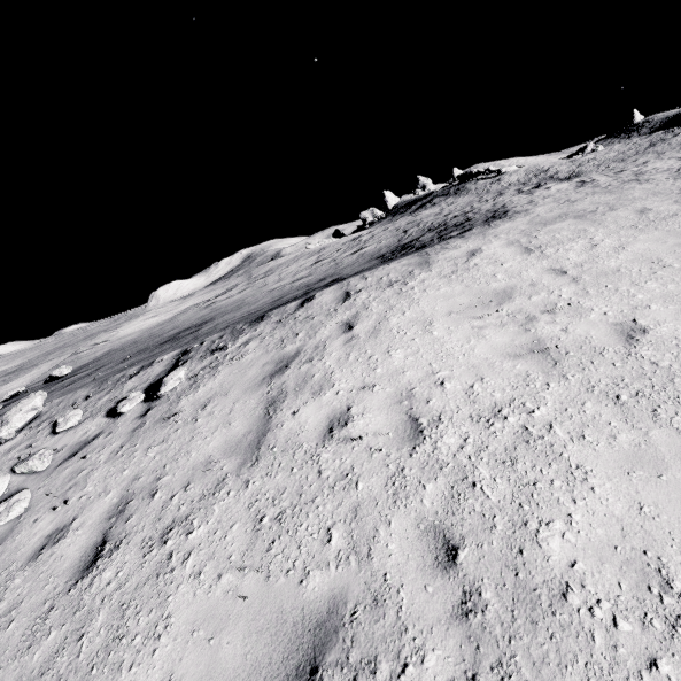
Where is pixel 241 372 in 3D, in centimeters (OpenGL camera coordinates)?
(-185, -60, -682)

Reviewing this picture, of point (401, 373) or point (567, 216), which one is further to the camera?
point (567, 216)

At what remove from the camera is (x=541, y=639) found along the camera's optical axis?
2.52 metres

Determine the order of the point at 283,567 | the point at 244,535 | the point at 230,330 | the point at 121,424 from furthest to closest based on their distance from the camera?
1. the point at 230,330
2. the point at 121,424
3. the point at 244,535
4. the point at 283,567

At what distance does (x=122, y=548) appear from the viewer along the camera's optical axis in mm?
4324

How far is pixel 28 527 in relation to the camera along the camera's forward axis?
527cm

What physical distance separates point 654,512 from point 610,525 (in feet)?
1.17

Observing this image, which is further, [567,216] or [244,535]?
[567,216]

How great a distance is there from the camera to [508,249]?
27.7 ft

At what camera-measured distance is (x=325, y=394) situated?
546 centimetres

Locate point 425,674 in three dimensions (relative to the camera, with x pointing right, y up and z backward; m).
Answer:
(0.58, -2.31, -2.56)

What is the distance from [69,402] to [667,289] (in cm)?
1172

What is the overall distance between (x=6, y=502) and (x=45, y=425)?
2.64 meters

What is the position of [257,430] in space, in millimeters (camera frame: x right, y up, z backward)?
(-1198, -1291, -5282)

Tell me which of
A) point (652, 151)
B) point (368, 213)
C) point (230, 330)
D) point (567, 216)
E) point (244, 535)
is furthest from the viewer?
point (368, 213)

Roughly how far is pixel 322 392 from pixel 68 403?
21.8 feet

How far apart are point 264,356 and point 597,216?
8.83m

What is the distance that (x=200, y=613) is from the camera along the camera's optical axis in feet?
11.1

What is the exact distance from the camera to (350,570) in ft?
10.8

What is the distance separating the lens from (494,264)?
788 centimetres

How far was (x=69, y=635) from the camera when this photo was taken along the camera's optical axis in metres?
3.64

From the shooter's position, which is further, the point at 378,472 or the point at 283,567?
the point at 378,472

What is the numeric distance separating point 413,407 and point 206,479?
2870 mm
